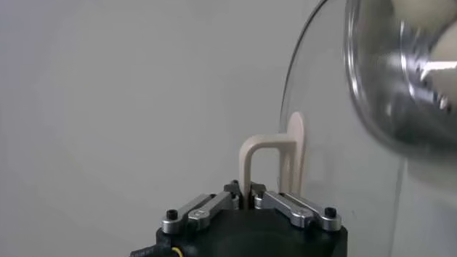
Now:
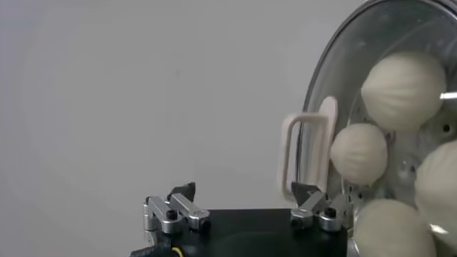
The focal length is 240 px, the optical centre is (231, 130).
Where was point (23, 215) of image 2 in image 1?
[74, 138]
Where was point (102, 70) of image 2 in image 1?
out of view
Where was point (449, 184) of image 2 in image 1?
out of view
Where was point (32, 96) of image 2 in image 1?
[57, 17]
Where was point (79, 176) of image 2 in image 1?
[116, 96]
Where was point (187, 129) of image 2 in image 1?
[216, 33]
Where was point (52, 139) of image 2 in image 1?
[84, 61]
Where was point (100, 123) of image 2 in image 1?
[127, 38]
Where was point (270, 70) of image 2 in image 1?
out of view
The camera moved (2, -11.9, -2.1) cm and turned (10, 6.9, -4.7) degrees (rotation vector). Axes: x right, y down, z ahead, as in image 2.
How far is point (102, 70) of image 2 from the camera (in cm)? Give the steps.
In image 1: out of view, so can't triangulate
Depth by eye ≈ 54.9 cm
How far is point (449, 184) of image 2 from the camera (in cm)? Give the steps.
In image 1: out of view, so can't triangulate
Depth by eye ≈ 14.9 cm
